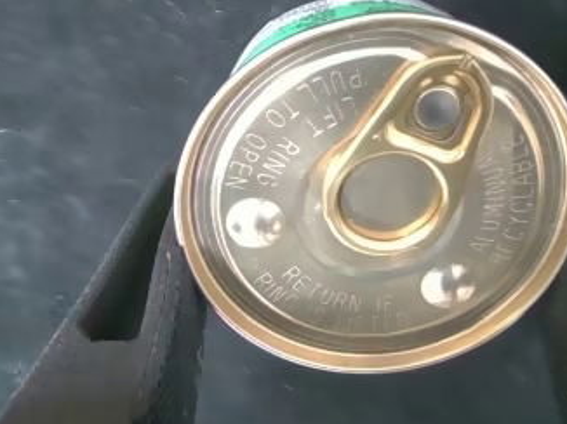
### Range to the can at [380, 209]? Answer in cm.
9.7 centimetres

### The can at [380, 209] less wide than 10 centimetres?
yes

